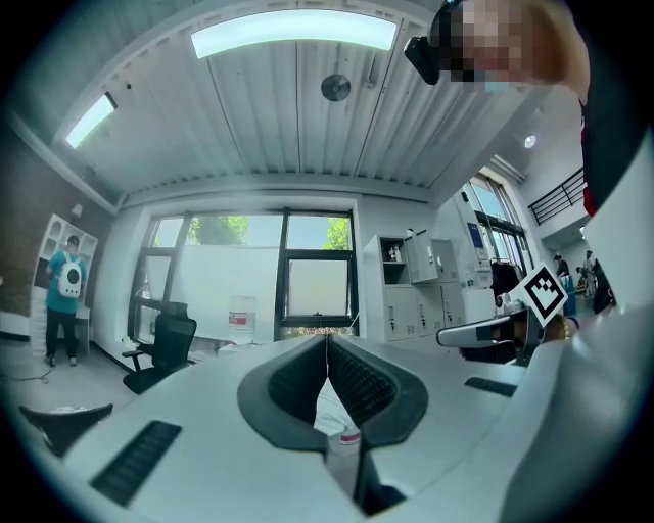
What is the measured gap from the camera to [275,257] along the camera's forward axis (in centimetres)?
214.7

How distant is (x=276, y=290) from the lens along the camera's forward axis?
6.186 ft

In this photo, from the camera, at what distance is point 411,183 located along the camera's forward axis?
2.237 m

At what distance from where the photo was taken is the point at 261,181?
6.442 ft

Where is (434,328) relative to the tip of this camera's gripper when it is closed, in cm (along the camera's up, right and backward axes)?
(-59.2, 99.1, -111.1)

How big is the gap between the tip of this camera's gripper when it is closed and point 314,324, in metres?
1.922

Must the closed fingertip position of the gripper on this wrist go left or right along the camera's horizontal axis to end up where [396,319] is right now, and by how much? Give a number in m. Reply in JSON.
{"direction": "right", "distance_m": 0.578}

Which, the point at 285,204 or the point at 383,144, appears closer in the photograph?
the point at 383,144

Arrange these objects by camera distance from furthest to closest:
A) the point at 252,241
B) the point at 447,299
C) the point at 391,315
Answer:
the point at 252,241 → the point at 447,299 → the point at 391,315

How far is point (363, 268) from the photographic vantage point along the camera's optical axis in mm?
1827

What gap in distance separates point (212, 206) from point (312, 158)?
1.780 m

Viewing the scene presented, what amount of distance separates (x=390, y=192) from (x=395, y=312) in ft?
5.838

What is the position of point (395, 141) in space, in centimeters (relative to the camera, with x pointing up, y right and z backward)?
(148.1, 84.4, -157.0)

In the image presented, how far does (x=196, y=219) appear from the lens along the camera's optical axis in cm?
222.8

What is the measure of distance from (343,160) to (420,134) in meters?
1.046

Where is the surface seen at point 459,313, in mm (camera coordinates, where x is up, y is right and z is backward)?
(-557, 1366, -1290)

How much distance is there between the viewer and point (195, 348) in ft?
5.576

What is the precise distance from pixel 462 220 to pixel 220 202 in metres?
4.247

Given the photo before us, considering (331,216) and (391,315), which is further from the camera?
(331,216)

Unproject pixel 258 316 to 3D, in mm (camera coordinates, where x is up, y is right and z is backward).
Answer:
(-752, -935, -1899)

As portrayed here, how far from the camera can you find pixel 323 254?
2176 mm

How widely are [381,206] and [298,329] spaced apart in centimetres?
208.8

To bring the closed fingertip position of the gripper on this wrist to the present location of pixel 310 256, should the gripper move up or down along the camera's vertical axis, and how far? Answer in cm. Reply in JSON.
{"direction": "up", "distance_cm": 9.5}

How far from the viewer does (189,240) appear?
210.9 centimetres

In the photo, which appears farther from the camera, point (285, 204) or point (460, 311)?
point (285, 204)

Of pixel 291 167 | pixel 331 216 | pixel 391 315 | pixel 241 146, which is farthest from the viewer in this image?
pixel 331 216

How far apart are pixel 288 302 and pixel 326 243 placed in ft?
3.318
